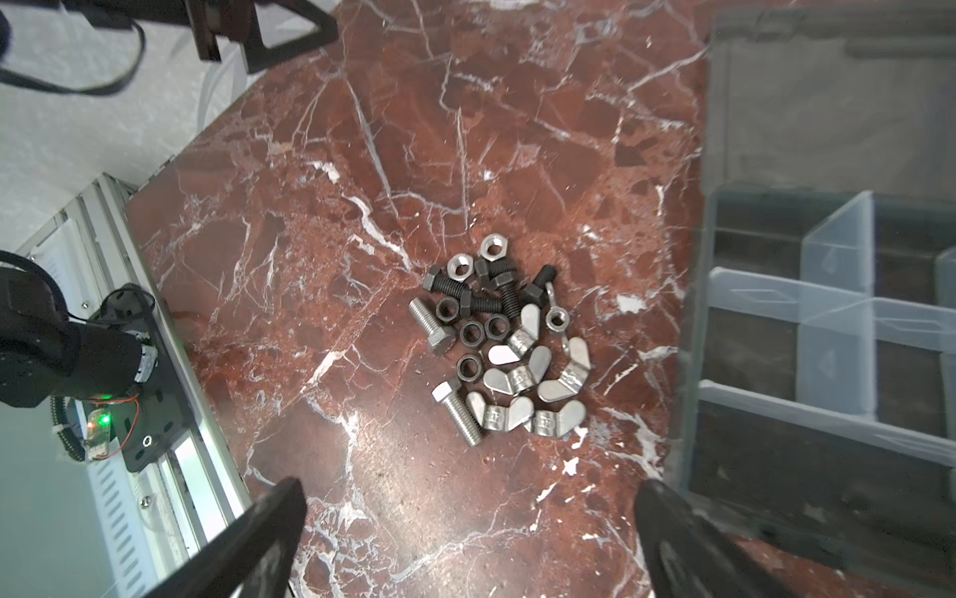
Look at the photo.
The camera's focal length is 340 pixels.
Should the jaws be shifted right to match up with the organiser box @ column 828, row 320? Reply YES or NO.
YES
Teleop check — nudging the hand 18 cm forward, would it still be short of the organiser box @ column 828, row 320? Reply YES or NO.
NO
